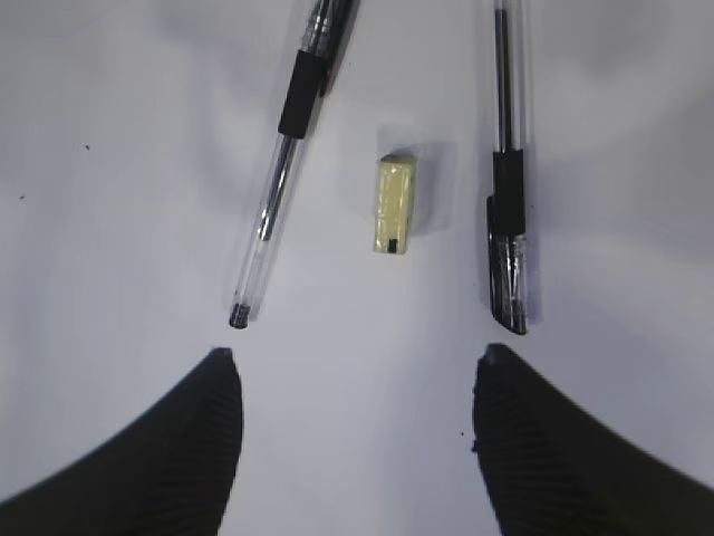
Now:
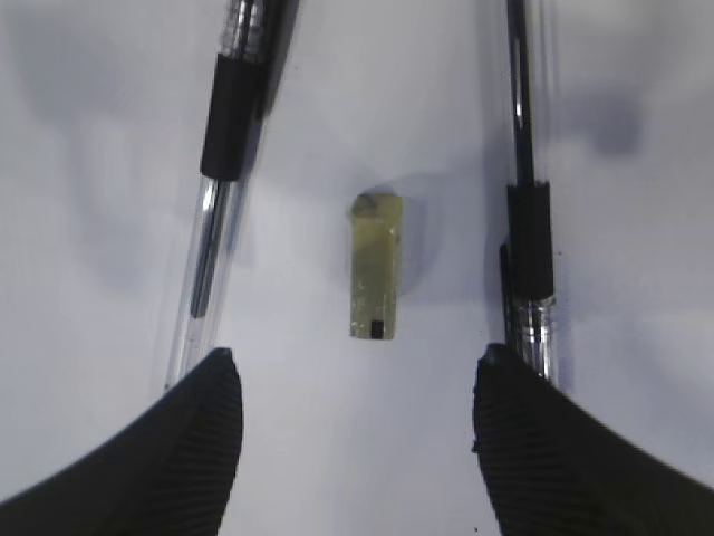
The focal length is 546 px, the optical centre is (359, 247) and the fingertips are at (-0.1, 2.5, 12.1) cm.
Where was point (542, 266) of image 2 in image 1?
[517, 211]
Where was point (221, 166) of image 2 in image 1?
[293, 125]
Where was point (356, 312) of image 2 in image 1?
[378, 233]
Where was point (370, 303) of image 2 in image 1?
[389, 226]
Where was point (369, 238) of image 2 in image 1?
[391, 178]
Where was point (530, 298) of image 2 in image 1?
[507, 235]
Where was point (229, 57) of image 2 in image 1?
[306, 52]
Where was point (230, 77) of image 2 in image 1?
[305, 66]
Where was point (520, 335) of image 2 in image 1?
[500, 265]
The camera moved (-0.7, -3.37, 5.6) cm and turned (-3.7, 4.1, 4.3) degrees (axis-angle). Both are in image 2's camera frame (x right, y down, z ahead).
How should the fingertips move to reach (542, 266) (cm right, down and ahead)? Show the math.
Same point in image 1: (517, 211)
Lens distortion: small
Without the rotation = (517, 211) rotated by (3.7, -4.1, -4.3) degrees = (472, 166)
Disparity in y = 166 − 266 = -100 px
Pixels from centre = 166 − 247 = -81 px
Depth = (focal length × move down − pixels from centre × move ahead) / disparity = (546 × (-3.37) − (-81) × 5.6) / (-100) = (-1840.02 − (-453.6)) / (-100) = -1386.42 / (-100) = 13.9 cm
Right of the camera = (x − centre x) × depth / focal length = (542 − 359) × 13.9 / 546 = 4.7 cm
Down from the camera = (y − centre y) × depth / focal length = (266 − 247) × 13.9 / 546 = 0.5 cm
Offset = (right, down, depth) − fingertips = (4.7, 0.5, 13.9) − (-0.1, 2.5, 12.1) = (4.8, -2.0, 1.8) cm
Would the fingertips close on that exact spot? no
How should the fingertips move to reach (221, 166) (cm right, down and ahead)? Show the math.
Same point in image 1: (293, 125)
Lens distortion: small
Without the rotation = (293, 125) rotated by (3.7, -4.1, -4.3) degrees = (241, 93)
Disparity in y = 93 − 166 = -73 px
Pixels from centre = 93 − 247 = -154 px
Depth = (focal length × move down − pixels from centre × move ahead) / disparity = (546 × (-3.37) − (-154) × 5.6) / (-73) = (-1840.02 − (-862.4)) / (-73) = -977.62 / (-73) = 13.4 cm
Right of the camera = (x − centre x) × depth / focal length = (221 − 359) × 13.4 / 546 = -3.4 cm
Down from the camera = (y − centre y) × depth / focal length = (166 − 247) × 13.4 / 546 = -2.0 cm
Offset = (right, down, depth) − fingertips = (-3.4, -2.0, 13.4) − (-0.1, 2.5, 12.1) = (-3.3, -4.5, 1.3) cm
Would the fingertips close on that exact spot? no
